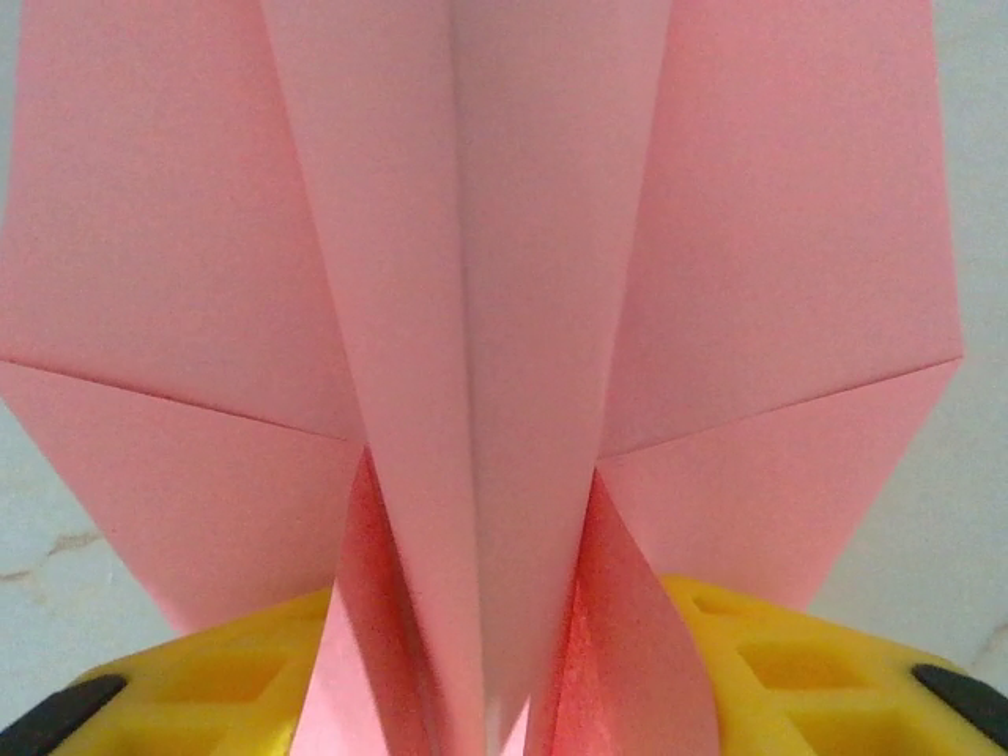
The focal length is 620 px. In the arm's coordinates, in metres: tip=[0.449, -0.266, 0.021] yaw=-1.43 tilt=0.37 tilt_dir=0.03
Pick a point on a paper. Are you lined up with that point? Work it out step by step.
Paper: pixel (512, 248)
Going straight down, the gripper lands at: (515, 607)
Offset right in the image ~ 0.000 m
Offset up in the image ~ 0.051 m
Image right, in the arm's axes = (cos(yaw), sin(yaw)) = (cos(-1.43), sin(-1.43)) = (0.140, -0.990)
Image up, in the arm's axes = (-sin(yaw), cos(yaw)) = (0.990, 0.140)
Move = offset right * image right + offset up * image up = 0.000 * (0.140, -0.990) + 0.051 * (0.990, 0.140) = (0.050, 0.007) m
Target = tip + move = (0.449, -0.266) + (0.050, 0.007) = (0.499, -0.259) m
Length of the move = sqrt(0.050**2 + 0.007**2) = 0.050 m
Lined up (within 0.02 m)? 0.050 >= 0.02, so no
